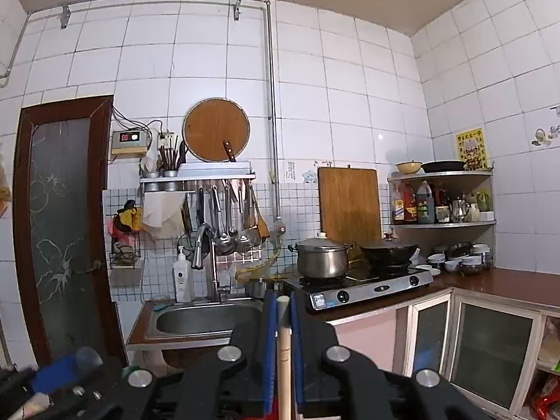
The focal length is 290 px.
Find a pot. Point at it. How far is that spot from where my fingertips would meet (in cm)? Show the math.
Where the fingertips would meet: at (283, 301), depth ≈ 12.9 cm
Pot: at (323, 257), depth ≈ 128.2 cm
Ahead = object depth - fingertip depth = 128.2 - 12.9 = 115.3 cm
Right of the fingertips ≈ 18.7 cm
Down from the fingertips ≈ 12.5 cm
Straight-line distance = sqrt(ahead^2 + right^2 + down^2) = sqrt(115.3^2 + 18.7^2 + 12.5^2) = 117.5 cm
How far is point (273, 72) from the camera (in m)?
1.62
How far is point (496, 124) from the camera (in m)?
1.47
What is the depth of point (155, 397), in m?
0.06
